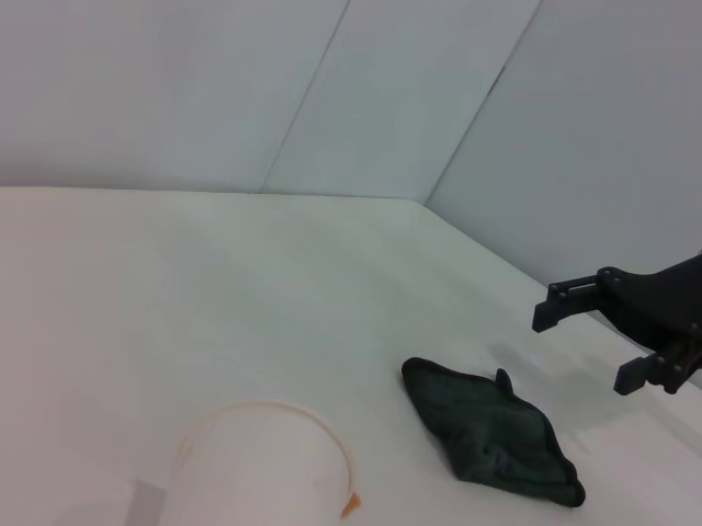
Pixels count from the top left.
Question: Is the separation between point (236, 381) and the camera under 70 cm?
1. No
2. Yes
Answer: 2

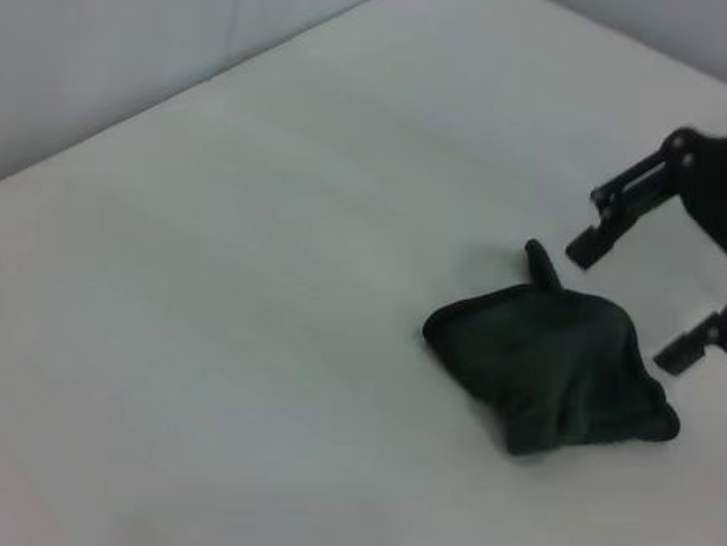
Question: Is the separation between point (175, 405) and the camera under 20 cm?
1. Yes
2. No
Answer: 2

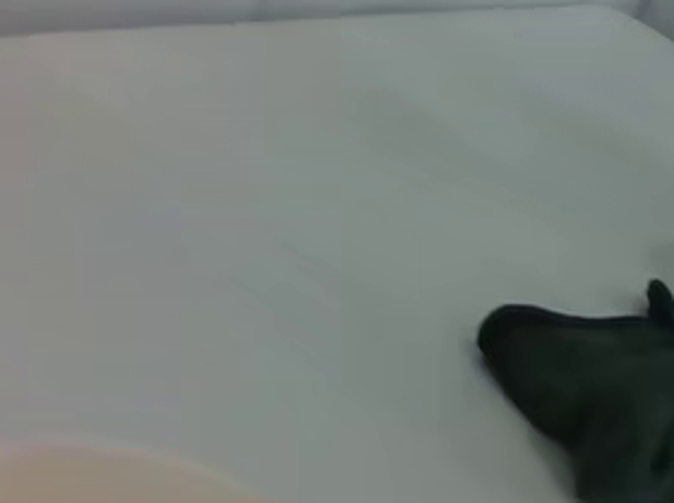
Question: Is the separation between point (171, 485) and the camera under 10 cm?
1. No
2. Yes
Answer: 1

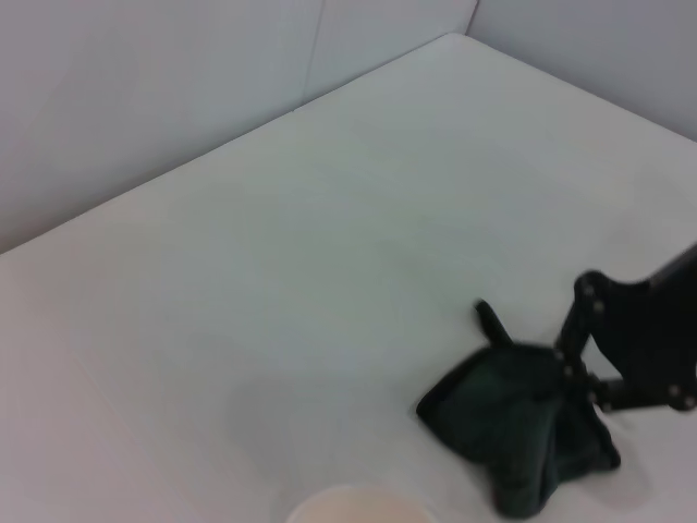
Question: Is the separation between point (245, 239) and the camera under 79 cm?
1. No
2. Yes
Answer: 2

